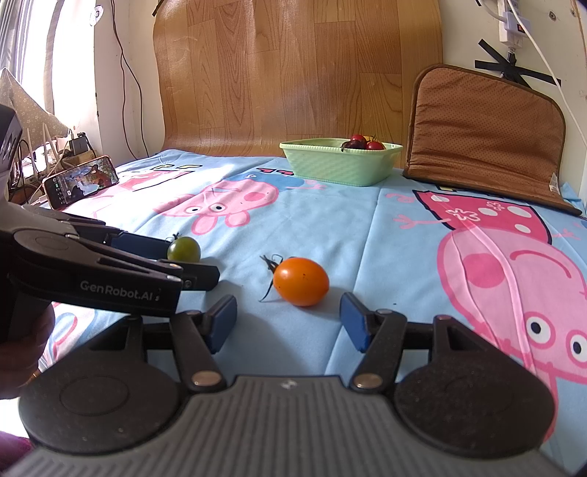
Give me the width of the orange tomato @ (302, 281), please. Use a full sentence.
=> To fit around the orange tomato @ (302, 281), the fingers should spread 1.4 inches.
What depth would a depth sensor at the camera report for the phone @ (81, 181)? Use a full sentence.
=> The range from the camera to the phone @ (81, 181) is 16.5 inches.
